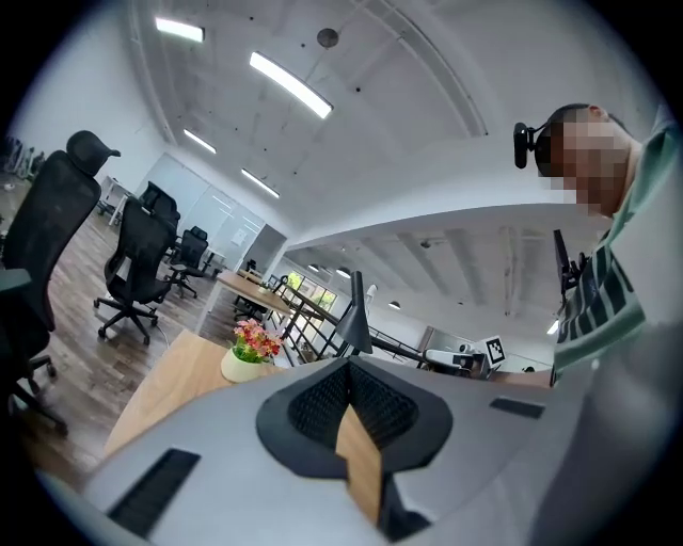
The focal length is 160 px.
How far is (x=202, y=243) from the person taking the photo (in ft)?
7.629

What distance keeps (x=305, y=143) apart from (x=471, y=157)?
315.5 centimetres

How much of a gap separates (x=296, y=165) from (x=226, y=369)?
4.678m

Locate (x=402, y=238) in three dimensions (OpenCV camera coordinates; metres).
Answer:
(1.634, -1.066, 4.277)

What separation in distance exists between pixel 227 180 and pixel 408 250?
599.4 cm

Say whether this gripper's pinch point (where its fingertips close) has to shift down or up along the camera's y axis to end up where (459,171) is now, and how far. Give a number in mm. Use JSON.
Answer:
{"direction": "up", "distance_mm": 1130}

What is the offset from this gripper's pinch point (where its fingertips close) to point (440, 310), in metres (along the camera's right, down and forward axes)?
(4.060, 1.407, 6.066)

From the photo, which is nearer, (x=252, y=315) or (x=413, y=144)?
(x=413, y=144)

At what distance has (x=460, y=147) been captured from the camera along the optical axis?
1404 millimetres

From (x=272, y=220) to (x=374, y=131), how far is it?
411.7cm

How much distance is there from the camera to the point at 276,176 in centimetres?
443.3

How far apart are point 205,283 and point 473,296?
813.2cm

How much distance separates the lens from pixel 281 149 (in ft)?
10.743

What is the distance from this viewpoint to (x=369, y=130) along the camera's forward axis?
2051mm

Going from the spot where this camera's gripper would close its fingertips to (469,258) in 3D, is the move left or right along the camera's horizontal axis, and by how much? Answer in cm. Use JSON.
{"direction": "right", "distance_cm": 311.6}

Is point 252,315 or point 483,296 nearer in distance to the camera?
point 252,315

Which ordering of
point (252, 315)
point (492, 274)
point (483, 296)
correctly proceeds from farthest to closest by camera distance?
point (483, 296) → point (492, 274) → point (252, 315)

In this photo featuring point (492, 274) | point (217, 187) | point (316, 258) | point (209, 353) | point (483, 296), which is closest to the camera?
point (209, 353)

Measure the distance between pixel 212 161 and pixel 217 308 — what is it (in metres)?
4.723

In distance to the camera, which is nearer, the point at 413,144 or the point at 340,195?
the point at 413,144

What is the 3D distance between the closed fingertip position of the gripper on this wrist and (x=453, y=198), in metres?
1.557

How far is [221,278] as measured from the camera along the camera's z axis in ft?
4.967

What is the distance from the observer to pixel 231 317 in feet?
8.134

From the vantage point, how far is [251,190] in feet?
14.530

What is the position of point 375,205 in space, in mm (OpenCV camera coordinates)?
(453, -1047, 2225)

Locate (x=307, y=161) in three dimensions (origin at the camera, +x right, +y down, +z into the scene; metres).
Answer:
(-0.875, -2.782, 3.357)

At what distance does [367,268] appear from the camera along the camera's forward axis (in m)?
7.216
